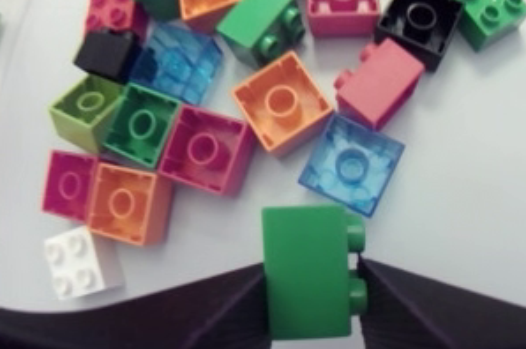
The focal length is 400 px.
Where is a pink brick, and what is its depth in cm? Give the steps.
Location: (375, 87)
Edge pixels: (358, 67), (400, 104)
Span in pixels = sqrt((400 - 358)**2 + (104 - 67)**2) = 56 px
True span ~ 2.2 cm
Depth = focal length * true span / span in pixels = 400 * 2.2 / 56 = 15.7 cm
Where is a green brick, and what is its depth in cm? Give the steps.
Location: (311, 233)
Edge pixels: (266, 274), (354, 271)
Span in pixels = sqrt((354 - 266)**2 + (274 - 271)**2) = 88 px
True span ~ 2.0 cm
Depth = focal length * true span / span in pixels = 400 * 2.0 / 88 = 9.1 cm
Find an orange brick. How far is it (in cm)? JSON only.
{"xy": [131, 194], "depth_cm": 15.9}
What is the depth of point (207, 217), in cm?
17.7
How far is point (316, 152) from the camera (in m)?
0.154
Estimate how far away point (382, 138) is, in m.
0.152
